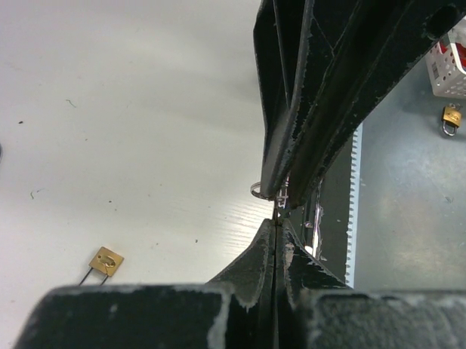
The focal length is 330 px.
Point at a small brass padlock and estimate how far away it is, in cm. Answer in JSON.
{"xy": [452, 116], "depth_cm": 61.5}
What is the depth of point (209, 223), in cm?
44.9
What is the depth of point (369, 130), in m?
0.57
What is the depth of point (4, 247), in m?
0.38
